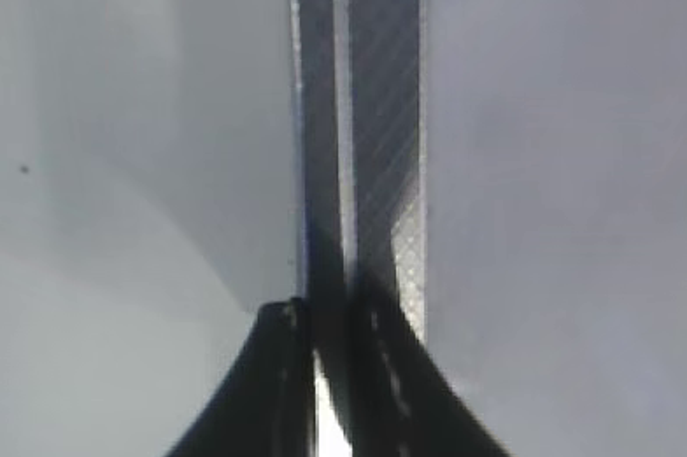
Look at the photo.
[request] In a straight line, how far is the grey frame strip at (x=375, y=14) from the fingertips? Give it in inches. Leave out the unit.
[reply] 2.1
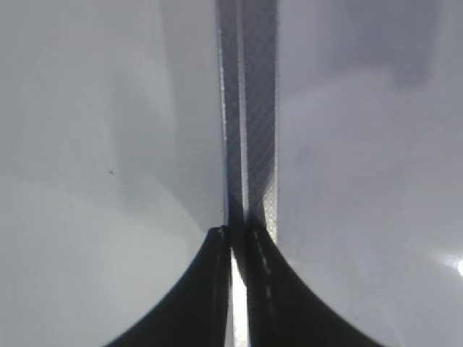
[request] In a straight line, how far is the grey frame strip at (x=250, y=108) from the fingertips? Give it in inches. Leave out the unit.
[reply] 2.1
